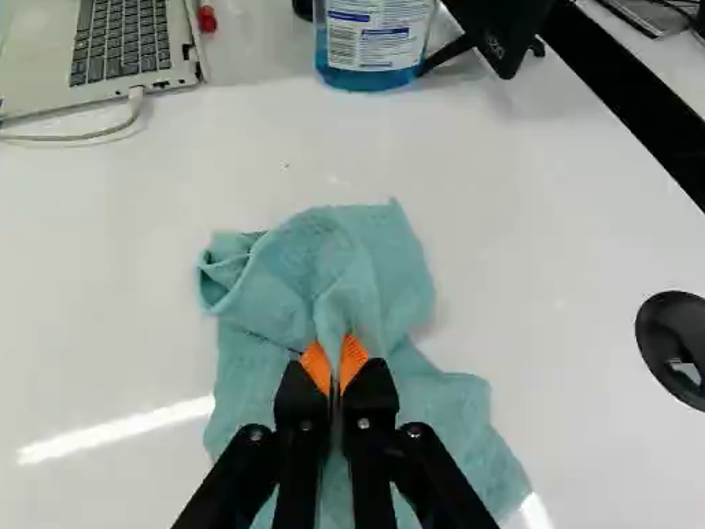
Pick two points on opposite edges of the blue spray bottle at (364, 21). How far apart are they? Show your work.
Actual span ≈ 10.3 cm
Edges: (314, 21), (429, 21)
Span in the image = 429 − 314 = 115 px
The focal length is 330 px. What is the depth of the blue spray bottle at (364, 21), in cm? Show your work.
Distance = focal length × actual span ÷ span in the image = 330 × 10.3 ÷ 115 = 29.6 cm
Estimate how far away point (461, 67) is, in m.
0.359
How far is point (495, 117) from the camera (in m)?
0.325
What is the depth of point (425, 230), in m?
0.268
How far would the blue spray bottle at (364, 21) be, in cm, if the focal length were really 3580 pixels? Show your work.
Distance = focal length × actual span ÷ span in the image = 3580 × 10.3 ÷ 115 = 320.6 cm
